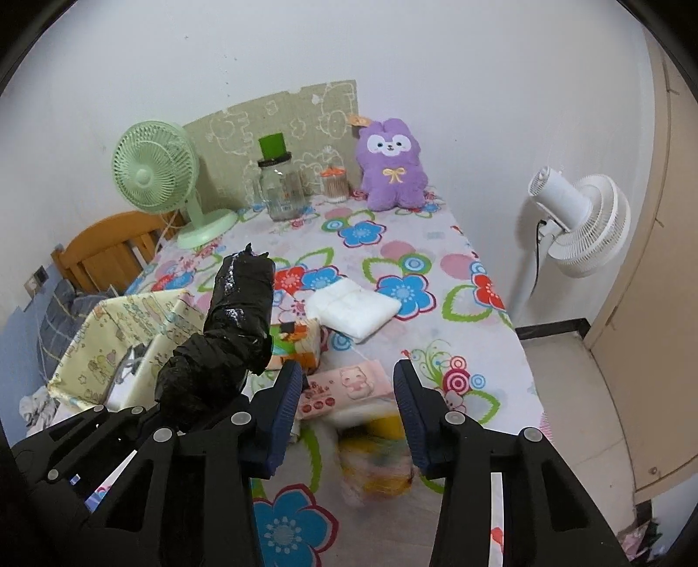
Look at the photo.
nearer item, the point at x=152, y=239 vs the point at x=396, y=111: the point at x=396, y=111
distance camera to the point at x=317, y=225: 0.503 m
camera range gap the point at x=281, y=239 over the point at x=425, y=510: 0.334 m
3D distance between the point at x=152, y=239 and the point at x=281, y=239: 0.564 m
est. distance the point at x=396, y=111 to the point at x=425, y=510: 0.684 m
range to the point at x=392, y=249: 0.408 m
